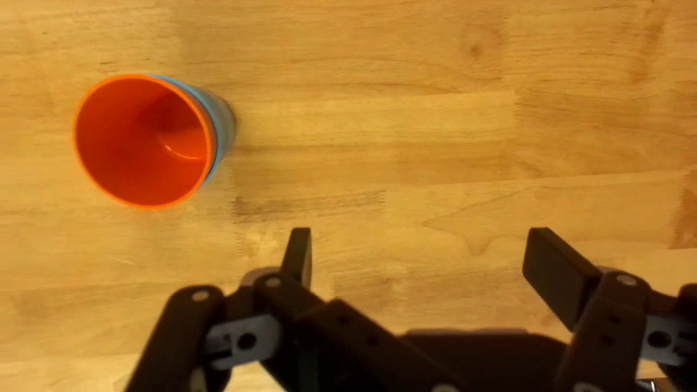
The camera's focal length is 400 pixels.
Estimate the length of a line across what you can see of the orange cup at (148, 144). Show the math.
Physical size: about 7.9 cm
Opposite edges: (129, 204), (171, 79)
Size in pixels = sqrt((171 - 129)^2 + (204 - 79)^2) = 132 px
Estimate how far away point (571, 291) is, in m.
0.131
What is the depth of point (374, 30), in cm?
30.9
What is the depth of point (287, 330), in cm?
10.1
